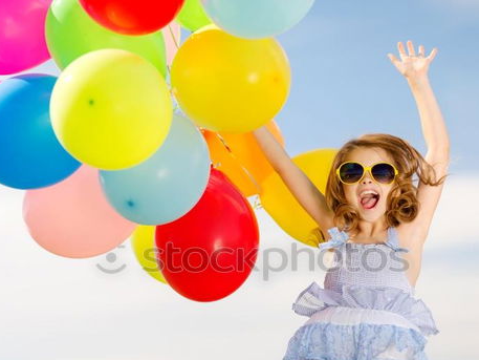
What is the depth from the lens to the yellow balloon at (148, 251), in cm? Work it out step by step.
Opposite edges: (147, 225), (158, 281)
Physical size across the line of sight ≈ 24.4 cm
Size in the image = √((158 − 147)² + (281 − 225)²) = 57 px
Focal length ≈ 940 px
Distance = focal length × physical size / size in the image = 940 × 24.4 / 57 = 402.4 cm
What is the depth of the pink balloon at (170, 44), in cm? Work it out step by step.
Opposite edges: (164, 28), (170, 66)
Physical size across the line of sight ≈ 15.8 cm
Size in the image = √((170 − 164)² + (66 − 28)²) = 38 px
Distance = focal length × physical size / size in the image = 940 × 15.8 / 38 = 390.8 cm
